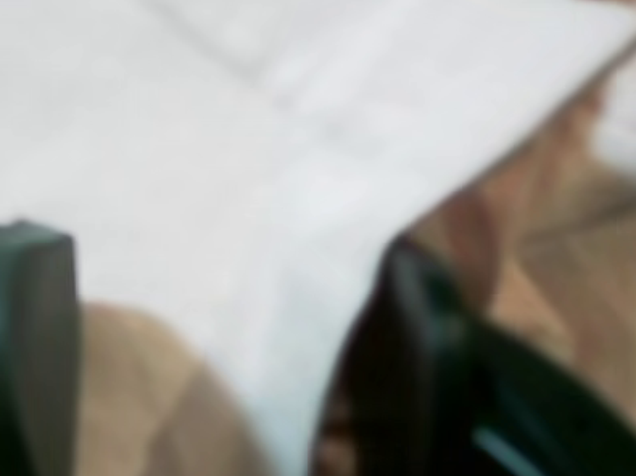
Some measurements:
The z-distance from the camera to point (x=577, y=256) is 4.8 inches.
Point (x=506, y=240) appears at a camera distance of 4.7 inches.
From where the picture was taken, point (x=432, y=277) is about 3.6 inches away.
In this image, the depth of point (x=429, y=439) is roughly 3.2 inches.
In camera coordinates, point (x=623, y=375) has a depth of 4.7 inches.
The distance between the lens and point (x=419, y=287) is 3.5 inches.
